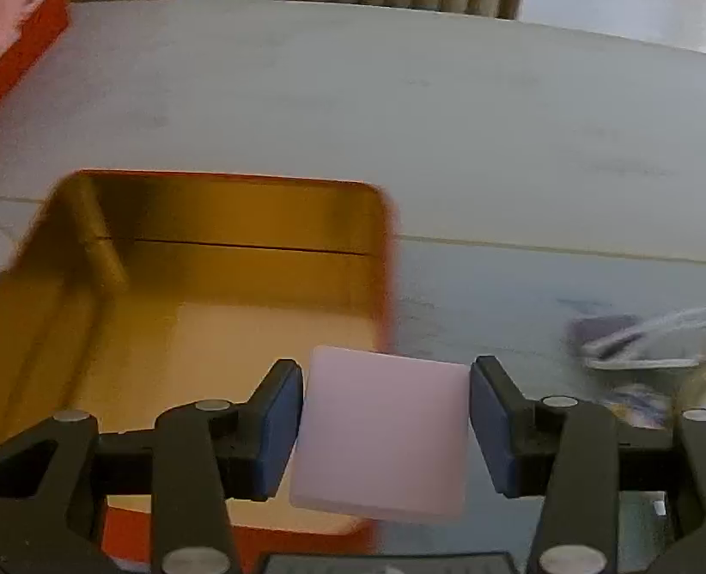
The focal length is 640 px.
The 3D distance between the point at x=100, y=389 and the point at x=88, y=346 comes to 0.030 m.
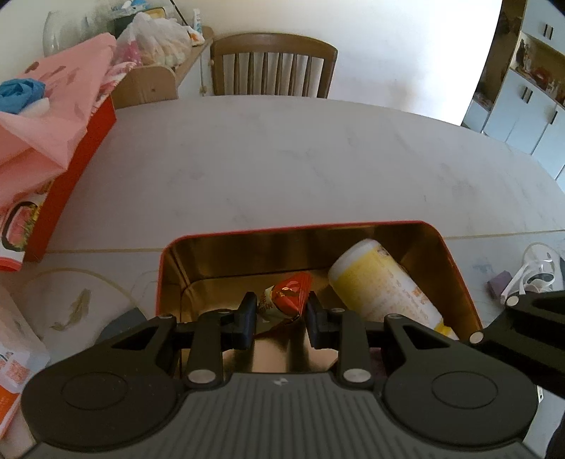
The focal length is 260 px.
The 3D distance between the point at x=422, y=133 and the point at x=439, y=103 comes to 0.985 m.
